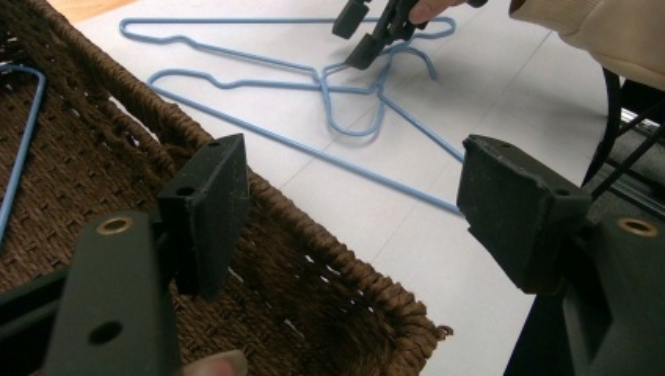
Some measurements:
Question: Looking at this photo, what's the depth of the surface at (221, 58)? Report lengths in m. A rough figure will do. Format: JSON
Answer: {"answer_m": 0.35}

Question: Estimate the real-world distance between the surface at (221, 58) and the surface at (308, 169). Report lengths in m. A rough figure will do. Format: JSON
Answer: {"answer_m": 0.16}

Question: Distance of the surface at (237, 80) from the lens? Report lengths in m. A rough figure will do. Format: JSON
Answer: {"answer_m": 0.33}

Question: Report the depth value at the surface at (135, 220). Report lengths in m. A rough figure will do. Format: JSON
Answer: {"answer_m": 0.08}

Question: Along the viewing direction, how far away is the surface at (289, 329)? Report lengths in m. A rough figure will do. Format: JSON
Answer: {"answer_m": 0.21}

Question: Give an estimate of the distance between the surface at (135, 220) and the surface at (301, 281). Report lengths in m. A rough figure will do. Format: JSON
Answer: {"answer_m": 0.09}

